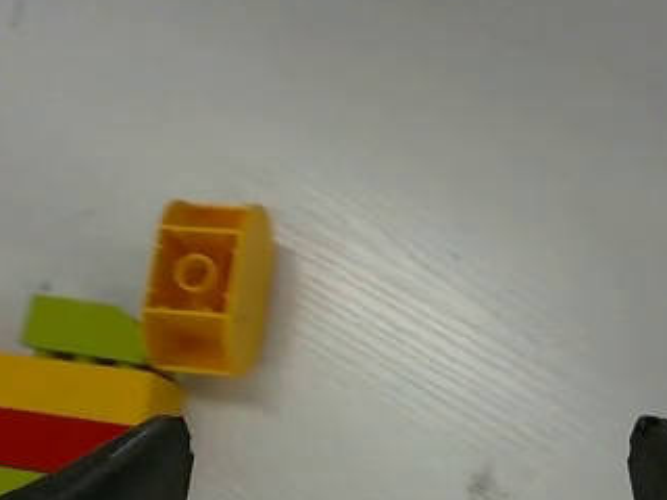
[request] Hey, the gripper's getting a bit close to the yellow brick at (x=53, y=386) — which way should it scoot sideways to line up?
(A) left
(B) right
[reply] (A)
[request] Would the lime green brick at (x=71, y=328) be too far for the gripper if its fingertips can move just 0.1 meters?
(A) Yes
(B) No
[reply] (A)
